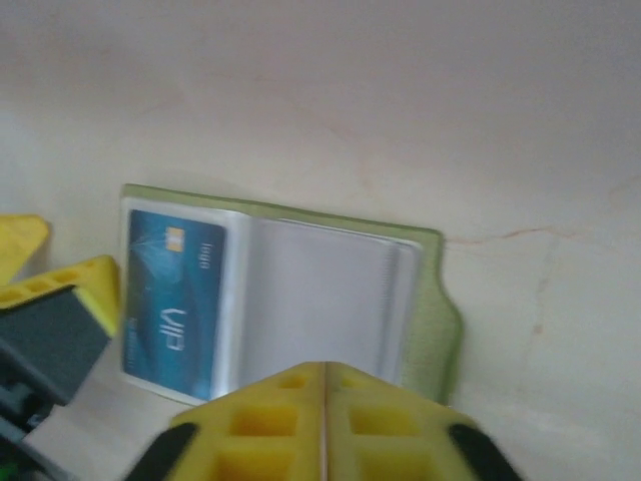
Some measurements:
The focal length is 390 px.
the point at [309, 167] depth (from camera) - 0.17 m
lens-to-point at [168, 274] distance - 0.19 m
real distance the point at [441, 238] to the point at [309, 167] - 0.06 m
more remote of the point at [377, 397] and the point at [567, 258] - the point at [567, 258]
3D dist the point at [492, 288] to the point at [16, 464] - 0.36 m
